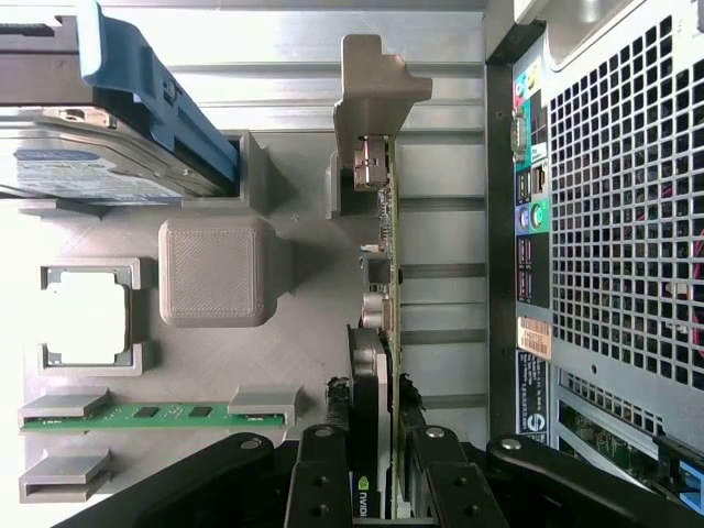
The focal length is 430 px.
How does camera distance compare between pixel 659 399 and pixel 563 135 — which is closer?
pixel 659 399

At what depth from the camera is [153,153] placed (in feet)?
0.443

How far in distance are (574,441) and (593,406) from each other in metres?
0.040

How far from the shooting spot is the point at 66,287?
0.232 m

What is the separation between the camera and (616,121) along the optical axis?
0.155 metres

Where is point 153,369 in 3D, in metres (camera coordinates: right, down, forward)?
(-0.114, 0.058, 0.249)

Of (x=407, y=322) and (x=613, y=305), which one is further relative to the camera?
(x=407, y=322)

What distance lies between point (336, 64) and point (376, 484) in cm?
22.4

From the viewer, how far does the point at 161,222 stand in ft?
0.808

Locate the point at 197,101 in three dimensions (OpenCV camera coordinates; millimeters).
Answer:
(-90, -98, 253)

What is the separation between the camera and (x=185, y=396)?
0.250 m

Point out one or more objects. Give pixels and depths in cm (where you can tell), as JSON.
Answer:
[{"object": "grey post", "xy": [374, 88]}, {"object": "gpu", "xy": [381, 275]}, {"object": "tray", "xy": [308, 362], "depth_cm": 25.3}]

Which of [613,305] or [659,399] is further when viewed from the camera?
[613,305]

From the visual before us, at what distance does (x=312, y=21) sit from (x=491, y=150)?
0.424ft

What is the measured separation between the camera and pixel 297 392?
0.247 meters

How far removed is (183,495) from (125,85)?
8.9cm

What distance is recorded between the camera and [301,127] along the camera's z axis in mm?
255

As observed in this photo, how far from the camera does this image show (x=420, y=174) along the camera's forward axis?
0.258 m
